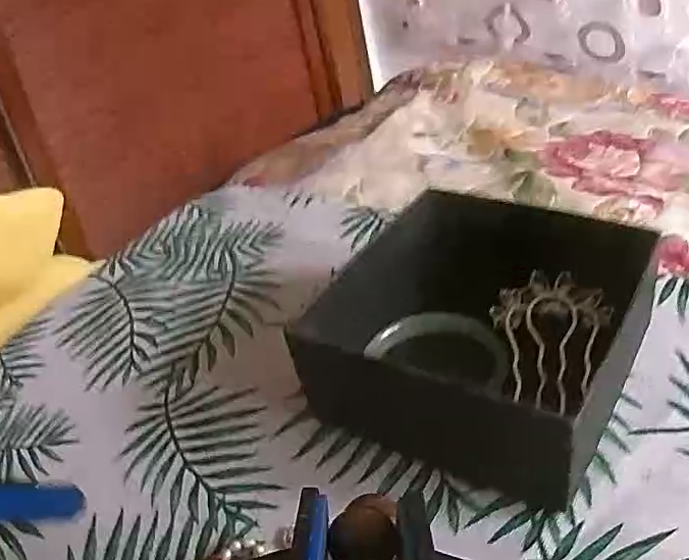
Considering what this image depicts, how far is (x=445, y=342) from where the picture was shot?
1.015 ft

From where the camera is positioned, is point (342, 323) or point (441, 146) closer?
point (342, 323)

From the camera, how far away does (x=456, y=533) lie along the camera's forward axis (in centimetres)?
22.6

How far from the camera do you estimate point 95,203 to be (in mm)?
989

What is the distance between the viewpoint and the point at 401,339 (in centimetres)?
31.7

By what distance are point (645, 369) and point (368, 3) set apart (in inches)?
88.99

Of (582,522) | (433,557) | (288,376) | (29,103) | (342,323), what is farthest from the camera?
(29,103)

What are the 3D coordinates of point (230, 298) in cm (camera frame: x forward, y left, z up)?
(38.8, 7.1, -1.1)

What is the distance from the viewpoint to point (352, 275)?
28.9 centimetres

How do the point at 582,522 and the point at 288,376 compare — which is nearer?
the point at 582,522

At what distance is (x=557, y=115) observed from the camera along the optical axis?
1.210m

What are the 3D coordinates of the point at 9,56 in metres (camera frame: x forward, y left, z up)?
(0.796, 0.492, 0.344)

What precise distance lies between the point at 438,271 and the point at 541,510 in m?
0.149

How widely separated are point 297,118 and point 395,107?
0.755 ft

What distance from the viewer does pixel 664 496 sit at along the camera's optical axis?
21.5cm

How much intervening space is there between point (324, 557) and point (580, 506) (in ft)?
0.530

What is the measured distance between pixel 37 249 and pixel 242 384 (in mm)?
456

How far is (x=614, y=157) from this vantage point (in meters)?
1.039

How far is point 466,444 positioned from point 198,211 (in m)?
0.342

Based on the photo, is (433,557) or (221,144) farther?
(221,144)

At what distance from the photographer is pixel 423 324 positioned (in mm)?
318

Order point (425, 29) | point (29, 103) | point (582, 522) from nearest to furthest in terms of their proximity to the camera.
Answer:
1. point (582, 522)
2. point (29, 103)
3. point (425, 29)

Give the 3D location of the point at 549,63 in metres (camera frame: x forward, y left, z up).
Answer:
(1.986, -0.690, 0.755)
